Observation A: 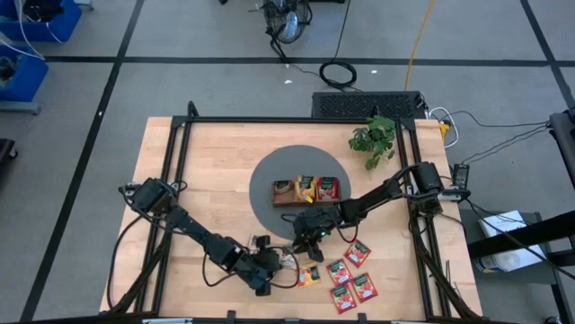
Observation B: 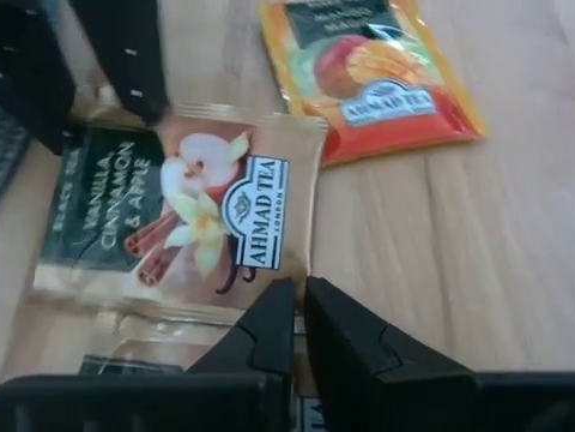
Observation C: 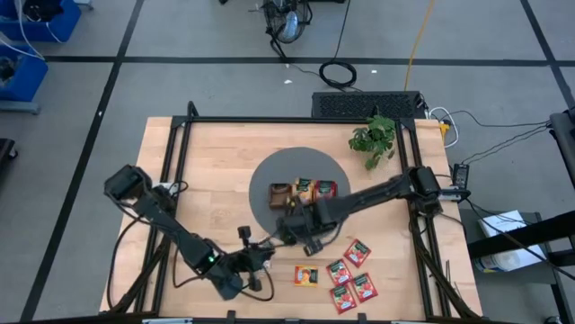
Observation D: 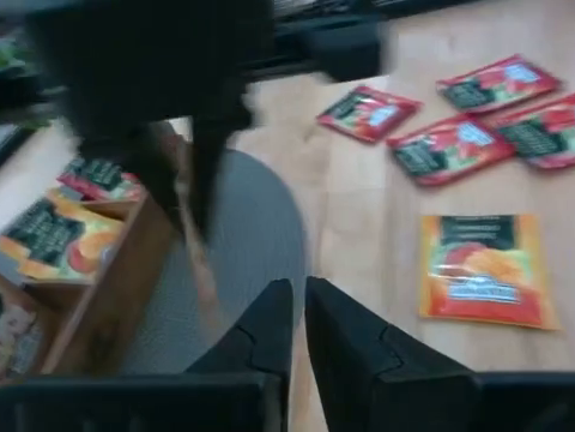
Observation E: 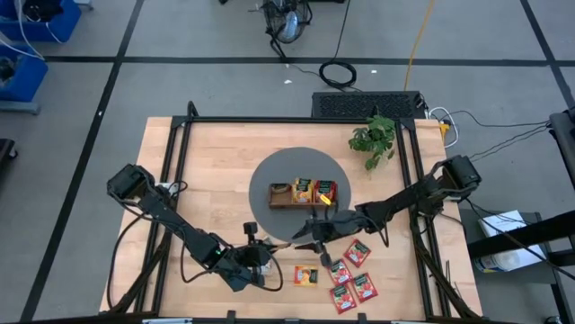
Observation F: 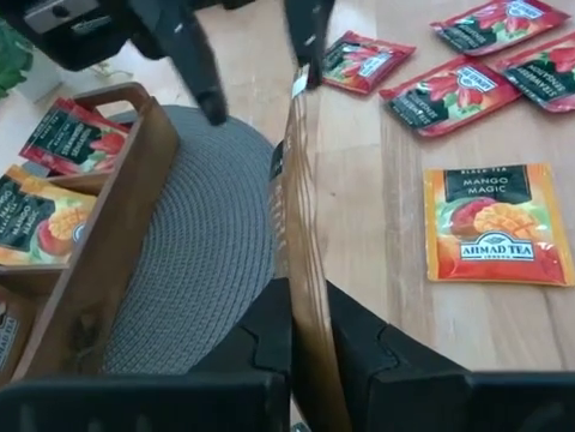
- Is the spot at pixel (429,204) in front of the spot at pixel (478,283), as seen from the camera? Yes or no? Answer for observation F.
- no
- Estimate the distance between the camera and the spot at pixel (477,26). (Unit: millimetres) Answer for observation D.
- 424 millimetres
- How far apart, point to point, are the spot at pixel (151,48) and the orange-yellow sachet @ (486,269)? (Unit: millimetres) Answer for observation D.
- 212 millimetres
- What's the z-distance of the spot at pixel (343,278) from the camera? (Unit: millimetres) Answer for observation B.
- 94 millimetres
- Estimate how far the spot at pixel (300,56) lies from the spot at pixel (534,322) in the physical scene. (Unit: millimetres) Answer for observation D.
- 176 millimetres
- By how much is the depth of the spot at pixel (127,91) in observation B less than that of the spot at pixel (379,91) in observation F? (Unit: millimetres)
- 203 millimetres
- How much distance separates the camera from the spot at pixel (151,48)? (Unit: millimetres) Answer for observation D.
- 97 millimetres
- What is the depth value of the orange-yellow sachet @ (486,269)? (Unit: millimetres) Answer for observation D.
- 229 millimetres
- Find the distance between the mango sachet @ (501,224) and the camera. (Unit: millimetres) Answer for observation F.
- 212 millimetres
